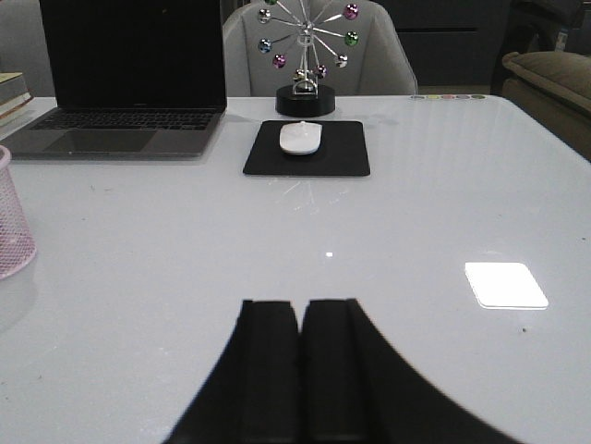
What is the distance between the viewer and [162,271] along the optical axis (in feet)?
1.340

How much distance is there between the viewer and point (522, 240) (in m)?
0.442

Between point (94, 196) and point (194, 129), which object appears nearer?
point (94, 196)

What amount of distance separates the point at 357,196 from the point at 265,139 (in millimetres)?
213

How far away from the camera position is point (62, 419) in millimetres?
282

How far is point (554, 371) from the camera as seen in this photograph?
12.14 inches

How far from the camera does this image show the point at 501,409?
11.17 inches

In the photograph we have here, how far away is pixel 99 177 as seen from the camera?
580 millimetres

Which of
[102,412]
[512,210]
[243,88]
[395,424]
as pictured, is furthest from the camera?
[243,88]

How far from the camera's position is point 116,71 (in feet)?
2.572

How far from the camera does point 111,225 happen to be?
479 millimetres

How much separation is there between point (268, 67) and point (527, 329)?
2.690ft

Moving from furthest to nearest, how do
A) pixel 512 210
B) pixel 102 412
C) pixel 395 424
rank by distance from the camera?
1. pixel 512 210
2. pixel 102 412
3. pixel 395 424

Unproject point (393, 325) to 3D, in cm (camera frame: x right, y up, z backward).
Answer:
(7.7, -8.6, -34.6)

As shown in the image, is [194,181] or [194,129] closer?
[194,181]

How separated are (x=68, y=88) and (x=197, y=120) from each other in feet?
0.831

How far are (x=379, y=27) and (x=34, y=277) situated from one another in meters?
0.817

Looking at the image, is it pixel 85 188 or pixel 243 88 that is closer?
pixel 85 188

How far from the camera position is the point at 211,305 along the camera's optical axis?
368mm

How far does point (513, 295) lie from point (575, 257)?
0.092 m

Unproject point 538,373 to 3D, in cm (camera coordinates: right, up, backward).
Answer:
(16.5, -10.8, -30.7)

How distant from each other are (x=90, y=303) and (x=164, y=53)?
525 millimetres

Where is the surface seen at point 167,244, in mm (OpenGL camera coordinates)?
(-122, -32, -445)
